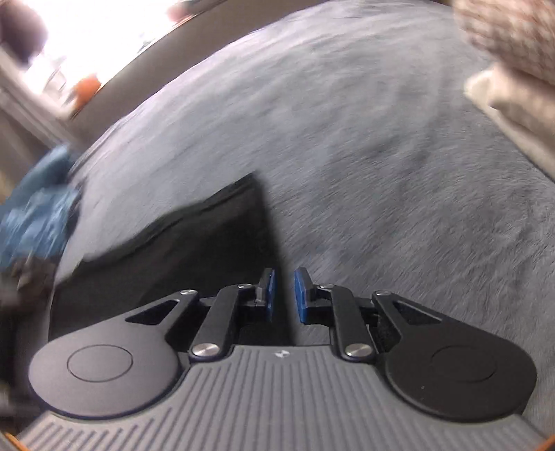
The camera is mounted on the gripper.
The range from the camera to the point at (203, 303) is 9 cm.
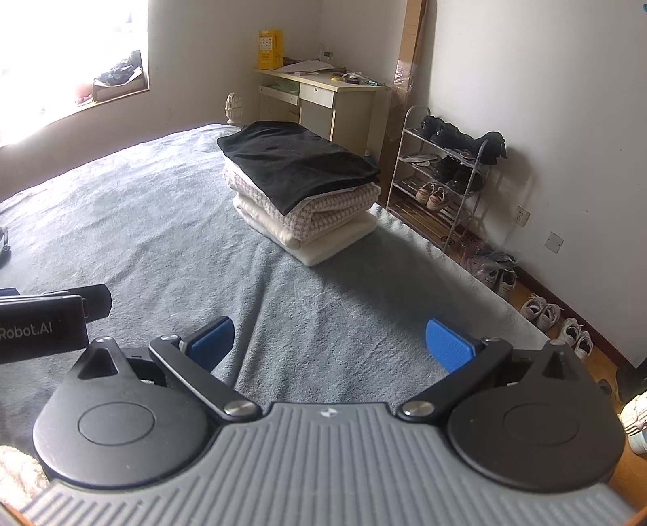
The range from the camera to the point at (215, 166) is 93 cm.
